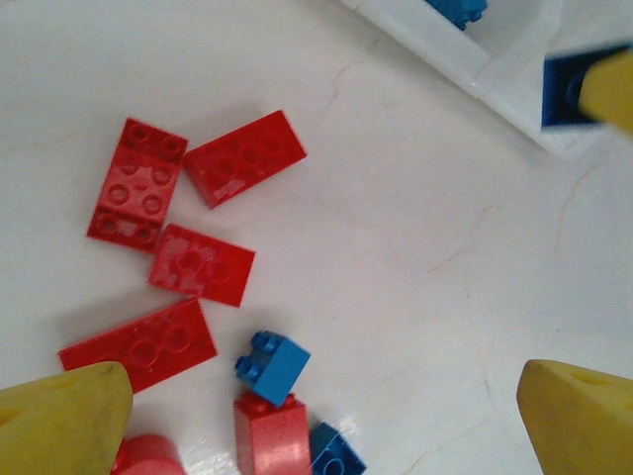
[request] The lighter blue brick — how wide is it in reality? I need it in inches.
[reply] Around 1.2 inches
